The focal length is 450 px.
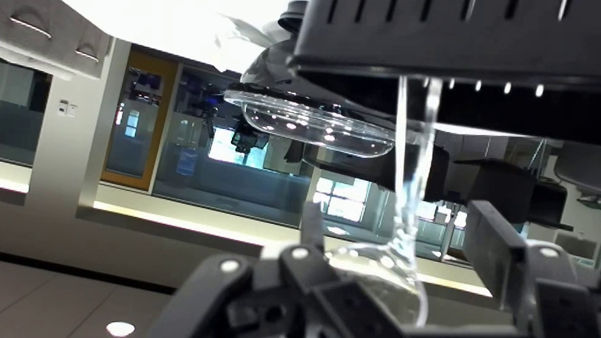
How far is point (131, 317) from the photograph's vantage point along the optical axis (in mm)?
3889

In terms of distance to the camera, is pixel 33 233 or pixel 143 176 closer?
pixel 33 233

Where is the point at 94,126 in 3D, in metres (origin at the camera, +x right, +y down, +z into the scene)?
(-2.037, -0.420, 4.514)

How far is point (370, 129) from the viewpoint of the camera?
0.48 m

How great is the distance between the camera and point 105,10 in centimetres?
72.8

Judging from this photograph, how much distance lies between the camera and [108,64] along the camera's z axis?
450.9cm

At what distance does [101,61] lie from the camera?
2.57m

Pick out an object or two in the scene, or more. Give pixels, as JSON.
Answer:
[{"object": "handle", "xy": [408, 202]}, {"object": "basket", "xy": [491, 43]}]

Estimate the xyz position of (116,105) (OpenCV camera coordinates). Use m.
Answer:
(-1.969, -0.676, 4.869)

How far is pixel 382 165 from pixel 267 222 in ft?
11.13

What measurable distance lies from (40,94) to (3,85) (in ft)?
1.54

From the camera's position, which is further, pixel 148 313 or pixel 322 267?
pixel 148 313

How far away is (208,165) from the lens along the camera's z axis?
6321mm

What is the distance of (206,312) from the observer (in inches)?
3.89

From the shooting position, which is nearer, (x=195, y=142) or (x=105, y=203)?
(x=105, y=203)

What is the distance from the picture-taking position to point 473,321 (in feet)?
17.23

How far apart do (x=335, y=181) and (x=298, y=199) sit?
2.004ft

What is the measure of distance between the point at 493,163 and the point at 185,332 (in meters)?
3.29
